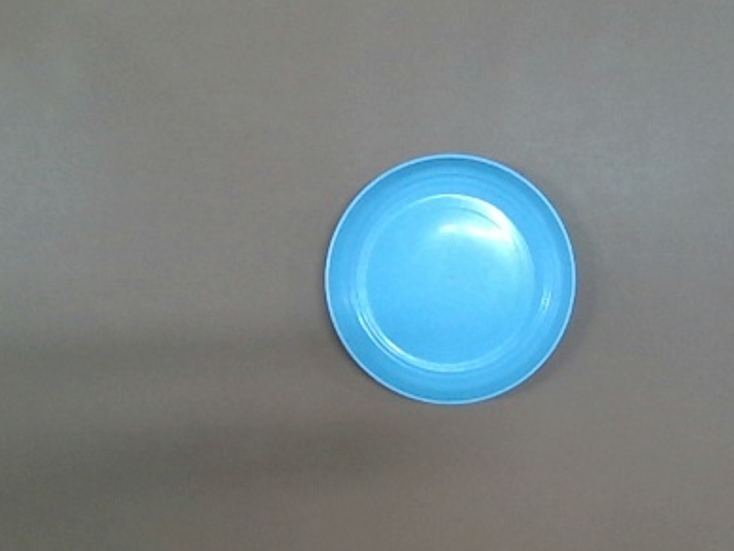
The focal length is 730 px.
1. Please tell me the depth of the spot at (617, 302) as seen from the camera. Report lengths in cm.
57.9 centimetres
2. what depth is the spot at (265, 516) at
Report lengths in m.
0.626 metres
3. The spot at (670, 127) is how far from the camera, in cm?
56.7 centimetres
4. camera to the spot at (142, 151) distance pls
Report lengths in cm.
62.2 centimetres
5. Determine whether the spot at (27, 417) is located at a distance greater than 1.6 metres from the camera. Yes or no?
no
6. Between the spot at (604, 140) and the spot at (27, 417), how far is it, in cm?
53.6 centimetres
